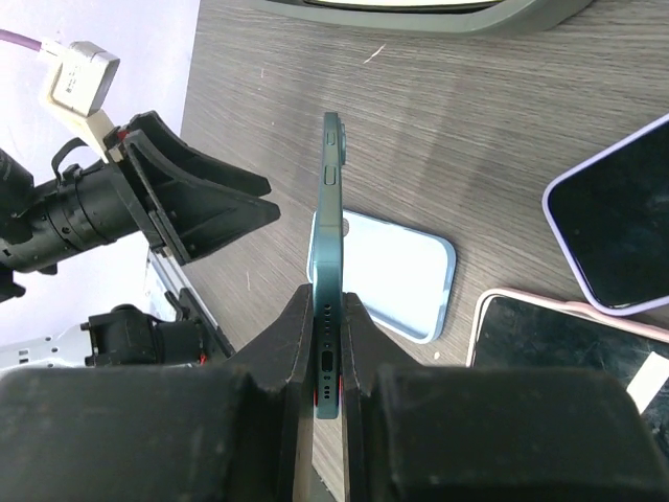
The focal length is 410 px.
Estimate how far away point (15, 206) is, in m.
0.27
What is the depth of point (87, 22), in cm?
59.0
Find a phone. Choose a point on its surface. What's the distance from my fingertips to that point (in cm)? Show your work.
Where the fingertips would meet: pixel (328, 300), depth ≈ 14.9 cm
Phone: pixel (607, 206), depth ≈ 19.3 cm
Forward = object depth − fingertip depth = 19.3 − 14.9 = 4.4 cm
Right of the fingertips ≈ 13.2 cm
Down from the fingertips ≈ -3.9 cm
Straight-line distance = √(forward² + right² + down²) = √(4.4² + 13.2² + (-3.9)²) = 14.5 cm
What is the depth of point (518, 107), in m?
0.24
